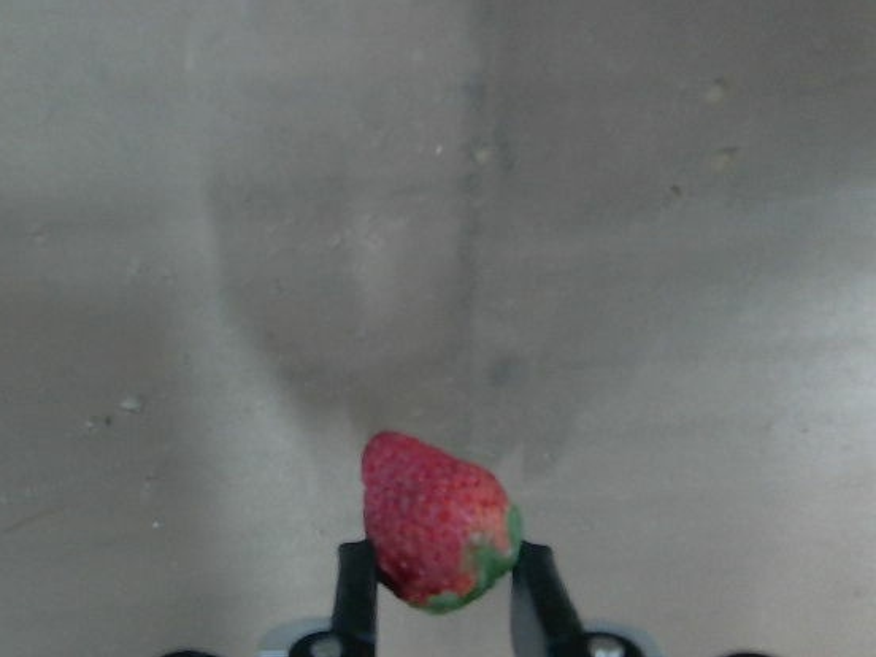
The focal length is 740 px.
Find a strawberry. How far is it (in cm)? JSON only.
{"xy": [443, 526], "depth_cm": 14.1}
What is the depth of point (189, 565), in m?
0.180
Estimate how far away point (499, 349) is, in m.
0.171
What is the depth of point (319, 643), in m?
0.107
